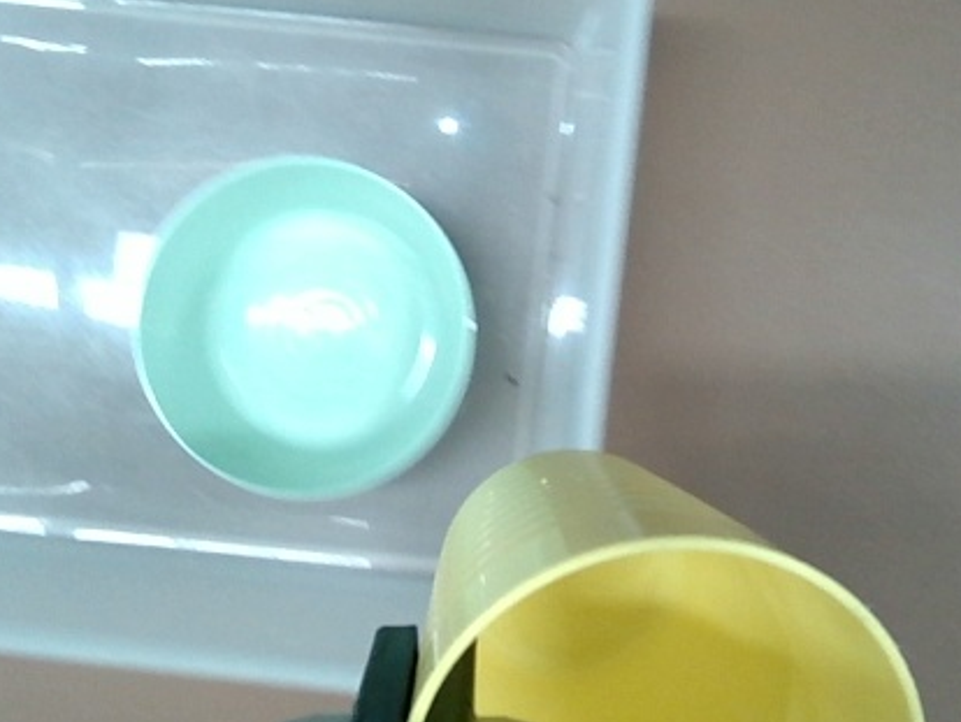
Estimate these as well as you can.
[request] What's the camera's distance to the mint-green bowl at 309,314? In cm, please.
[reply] Around 36.0cm.
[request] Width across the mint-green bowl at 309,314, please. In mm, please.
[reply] Around 125mm across.
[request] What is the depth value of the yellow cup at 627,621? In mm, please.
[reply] Approximately 206mm.
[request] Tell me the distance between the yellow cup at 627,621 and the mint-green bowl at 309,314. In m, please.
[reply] Estimated: 0.202m.
